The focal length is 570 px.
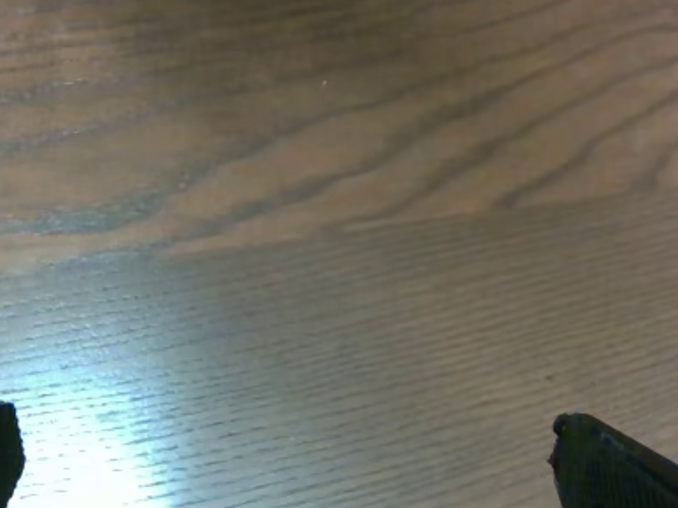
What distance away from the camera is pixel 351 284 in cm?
24.3

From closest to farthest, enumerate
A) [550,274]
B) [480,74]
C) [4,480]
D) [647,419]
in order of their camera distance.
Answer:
1. [4,480]
2. [480,74]
3. [550,274]
4. [647,419]

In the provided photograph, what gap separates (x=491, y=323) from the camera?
10.30 inches

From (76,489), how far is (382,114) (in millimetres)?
202

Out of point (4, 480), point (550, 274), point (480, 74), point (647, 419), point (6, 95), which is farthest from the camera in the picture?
point (647, 419)

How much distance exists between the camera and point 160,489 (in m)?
0.24

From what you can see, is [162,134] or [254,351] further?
[254,351]

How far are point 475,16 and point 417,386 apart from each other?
15.9cm

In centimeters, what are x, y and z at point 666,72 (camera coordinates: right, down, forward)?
(14.4, -8.0, 26.4)

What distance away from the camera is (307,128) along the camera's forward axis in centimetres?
23.0

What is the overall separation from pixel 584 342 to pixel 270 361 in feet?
0.48

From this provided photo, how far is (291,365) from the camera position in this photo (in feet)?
0.80

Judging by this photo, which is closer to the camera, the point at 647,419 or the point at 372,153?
the point at 372,153

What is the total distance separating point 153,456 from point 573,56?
0.25 meters

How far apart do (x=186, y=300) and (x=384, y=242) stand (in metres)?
0.09

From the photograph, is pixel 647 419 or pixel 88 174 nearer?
pixel 88 174

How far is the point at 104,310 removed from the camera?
220 millimetres

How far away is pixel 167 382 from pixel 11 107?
0.407 ft

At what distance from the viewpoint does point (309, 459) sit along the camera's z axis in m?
0.25

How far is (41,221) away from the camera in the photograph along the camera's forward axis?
21.0 centimetres

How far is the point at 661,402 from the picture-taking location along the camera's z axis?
289mm

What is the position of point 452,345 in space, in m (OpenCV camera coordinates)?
(0.050, 0.041, 0.259)

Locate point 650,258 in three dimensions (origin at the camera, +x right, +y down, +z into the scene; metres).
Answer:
(0.142, 0.002, 0.276)
